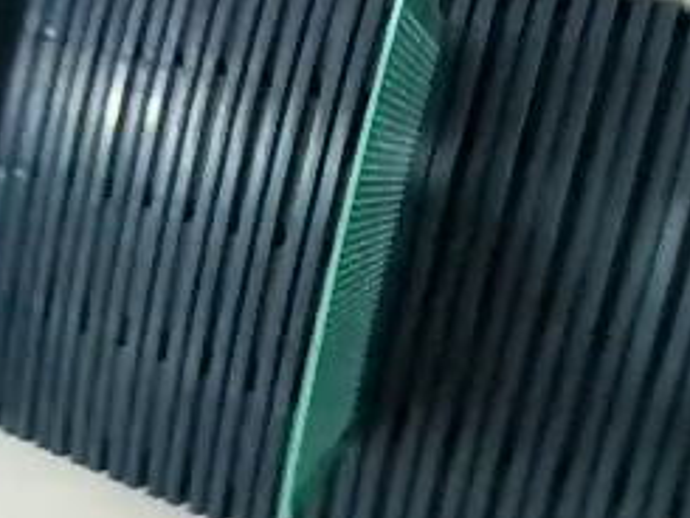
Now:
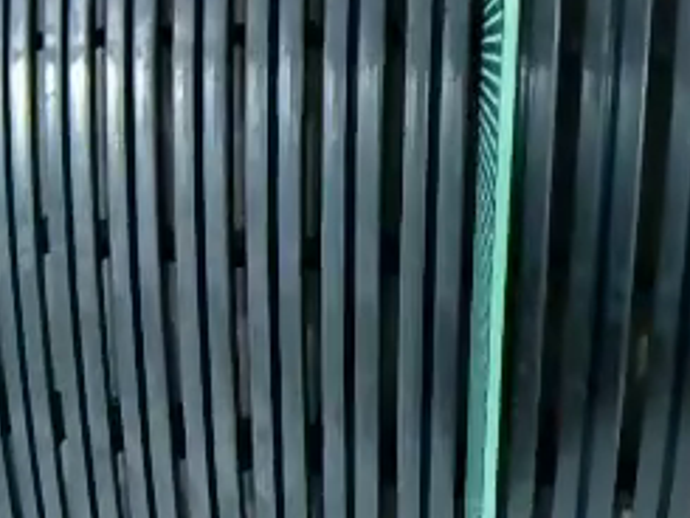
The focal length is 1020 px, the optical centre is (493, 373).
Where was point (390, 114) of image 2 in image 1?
[351, 150]
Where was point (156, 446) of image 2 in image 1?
[147, 347]
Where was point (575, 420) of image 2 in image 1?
[427, 381]
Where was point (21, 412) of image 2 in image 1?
[60, 303]
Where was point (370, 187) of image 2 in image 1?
[327, 195]
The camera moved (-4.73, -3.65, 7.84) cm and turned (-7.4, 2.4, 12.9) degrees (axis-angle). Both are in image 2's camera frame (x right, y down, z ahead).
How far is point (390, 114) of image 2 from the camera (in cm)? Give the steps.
Same point in image 1: (351, 150)
Lens distortion: too large to triangulate
Estimated depth ≈ 18.3 cm
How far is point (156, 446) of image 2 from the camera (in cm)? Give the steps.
Same point in image 1: (147, 347)
Lens distortion: too large to triangulate
Estimated depth ≈ 21.0 cm
